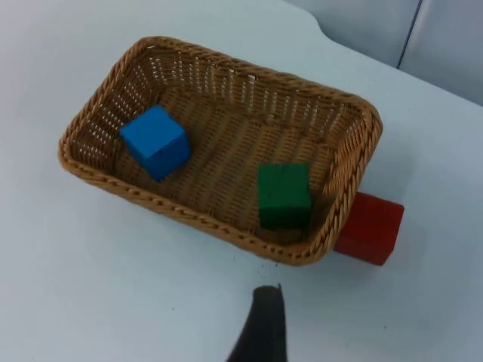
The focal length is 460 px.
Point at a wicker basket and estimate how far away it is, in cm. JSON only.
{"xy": [247, 115], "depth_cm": 53.3}
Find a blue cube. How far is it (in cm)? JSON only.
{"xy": [156, 141], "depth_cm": 46.6}
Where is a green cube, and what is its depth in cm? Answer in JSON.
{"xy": [284, 191], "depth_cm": 42.9}
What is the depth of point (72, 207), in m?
0.509
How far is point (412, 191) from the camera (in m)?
0.492
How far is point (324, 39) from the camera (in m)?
0.593
